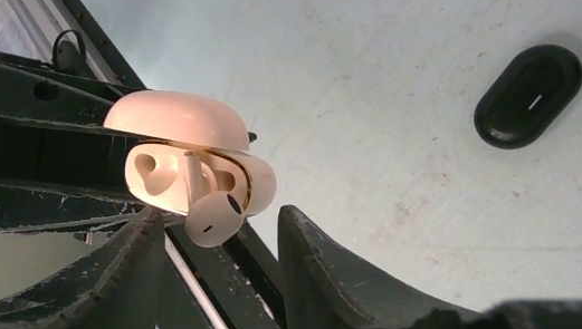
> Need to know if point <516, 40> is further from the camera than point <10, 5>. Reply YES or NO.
NO.
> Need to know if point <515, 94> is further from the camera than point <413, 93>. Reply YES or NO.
NO.
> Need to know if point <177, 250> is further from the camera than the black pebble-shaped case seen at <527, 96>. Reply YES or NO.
YES.
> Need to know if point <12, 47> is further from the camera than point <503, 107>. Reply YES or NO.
YES.
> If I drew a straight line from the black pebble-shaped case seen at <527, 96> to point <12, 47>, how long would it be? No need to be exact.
Somewhere around 0.64 m.
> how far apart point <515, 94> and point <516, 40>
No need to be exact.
Looks like 0.04 m.
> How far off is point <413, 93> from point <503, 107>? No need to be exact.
Around 0.07 m.
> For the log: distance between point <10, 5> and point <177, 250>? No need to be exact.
0.46 m
